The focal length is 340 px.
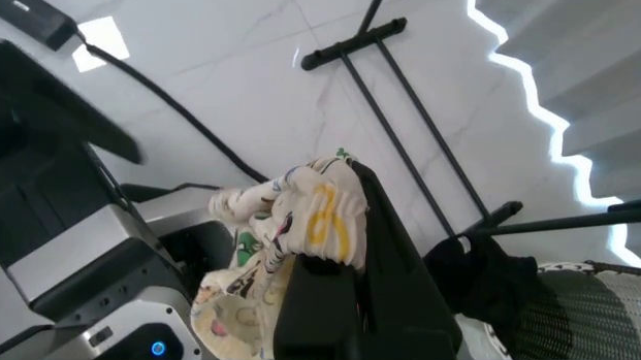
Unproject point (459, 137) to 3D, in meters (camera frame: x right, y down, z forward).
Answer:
(0.464, -0.141, 1.113)

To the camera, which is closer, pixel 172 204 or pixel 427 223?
pixel 172 204

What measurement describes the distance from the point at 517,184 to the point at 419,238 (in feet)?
1.34

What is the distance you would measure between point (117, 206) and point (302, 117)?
2.244 ft

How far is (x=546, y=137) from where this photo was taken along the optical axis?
117.0 cm

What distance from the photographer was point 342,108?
1.05m

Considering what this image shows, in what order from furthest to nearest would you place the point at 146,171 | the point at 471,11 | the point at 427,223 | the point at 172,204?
the point at 471,11
the point at 427,223
the point at 146,171
the point at 172,204

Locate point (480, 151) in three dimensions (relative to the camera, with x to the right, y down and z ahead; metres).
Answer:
(0.536, -0.097, 1.118)

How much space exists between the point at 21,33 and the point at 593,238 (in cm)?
183.4

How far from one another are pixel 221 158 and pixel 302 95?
0.32 meters

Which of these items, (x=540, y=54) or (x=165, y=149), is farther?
(x=540, y=54)

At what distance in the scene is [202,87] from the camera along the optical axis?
970mm

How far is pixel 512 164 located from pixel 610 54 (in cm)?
39.7

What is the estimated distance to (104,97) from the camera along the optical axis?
2.947 ft

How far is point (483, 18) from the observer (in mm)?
1215

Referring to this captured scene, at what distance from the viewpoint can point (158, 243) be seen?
1.467 ft

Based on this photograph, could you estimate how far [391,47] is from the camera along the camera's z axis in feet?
3.71

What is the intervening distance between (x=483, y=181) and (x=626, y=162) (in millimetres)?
421

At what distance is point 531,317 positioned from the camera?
3.126 ft

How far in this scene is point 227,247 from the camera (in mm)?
654

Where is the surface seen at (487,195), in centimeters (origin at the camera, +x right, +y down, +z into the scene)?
(54.7, 5.1, 109.1)

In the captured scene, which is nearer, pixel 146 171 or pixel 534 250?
pixel 146 171

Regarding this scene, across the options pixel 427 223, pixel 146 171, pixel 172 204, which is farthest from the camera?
pixel 427 223
